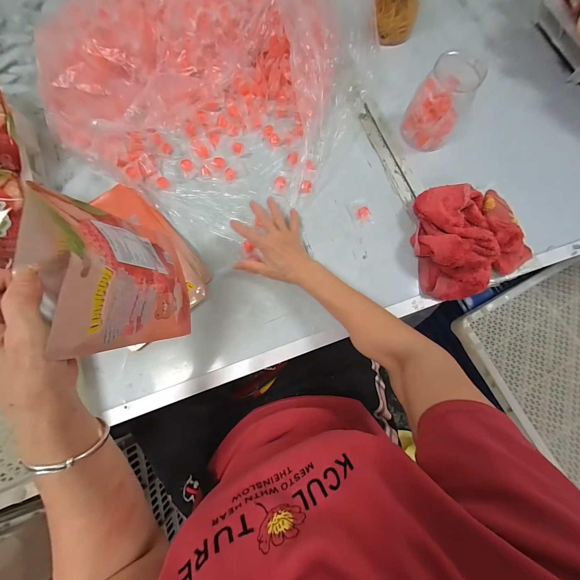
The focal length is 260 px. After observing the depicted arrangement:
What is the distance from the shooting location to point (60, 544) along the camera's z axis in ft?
0.739

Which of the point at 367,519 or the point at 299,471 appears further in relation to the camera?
the point at 299,471

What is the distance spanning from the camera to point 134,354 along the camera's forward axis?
1.425 feet

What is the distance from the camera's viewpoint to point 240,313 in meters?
0.468

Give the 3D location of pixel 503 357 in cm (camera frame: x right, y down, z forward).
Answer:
(52.5, 16.5, 65.0)

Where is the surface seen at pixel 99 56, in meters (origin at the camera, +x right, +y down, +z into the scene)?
(-0.336, -0.411, 0.464)

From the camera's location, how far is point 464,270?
442mm

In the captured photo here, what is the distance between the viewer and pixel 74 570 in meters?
0.228

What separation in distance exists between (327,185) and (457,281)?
0.967ft

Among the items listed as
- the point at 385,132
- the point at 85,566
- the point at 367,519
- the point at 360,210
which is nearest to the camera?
the point at 367,519

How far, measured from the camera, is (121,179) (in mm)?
478

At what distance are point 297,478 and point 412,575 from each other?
0.118m

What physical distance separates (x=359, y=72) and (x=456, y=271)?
0.442 m

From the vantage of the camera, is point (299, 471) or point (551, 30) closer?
point (299, 471)

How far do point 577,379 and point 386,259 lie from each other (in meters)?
0.601

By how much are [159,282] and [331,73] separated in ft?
1.656

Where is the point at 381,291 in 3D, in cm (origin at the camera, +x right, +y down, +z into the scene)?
(16.1, 0.3, 46.6)

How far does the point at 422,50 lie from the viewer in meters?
0.593

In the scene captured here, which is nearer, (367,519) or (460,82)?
(367,519)

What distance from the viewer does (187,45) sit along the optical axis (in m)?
0.501

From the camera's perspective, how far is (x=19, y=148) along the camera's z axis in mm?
458

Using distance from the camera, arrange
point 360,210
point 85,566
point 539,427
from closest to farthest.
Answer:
point 85,566
point 360,210
point 539,427

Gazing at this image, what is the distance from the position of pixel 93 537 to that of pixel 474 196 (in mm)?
666
